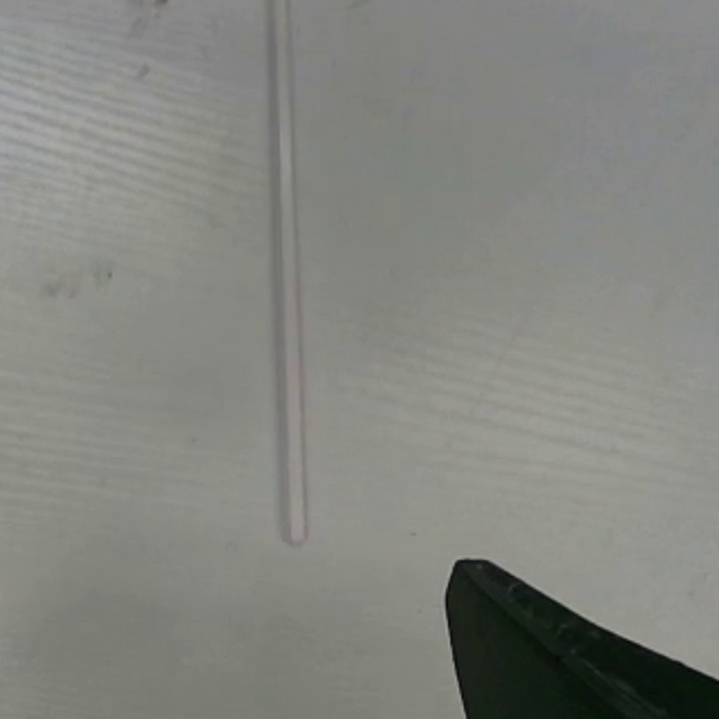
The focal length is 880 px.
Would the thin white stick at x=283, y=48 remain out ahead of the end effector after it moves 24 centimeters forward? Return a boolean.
False
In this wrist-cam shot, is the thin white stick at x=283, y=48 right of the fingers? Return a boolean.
True
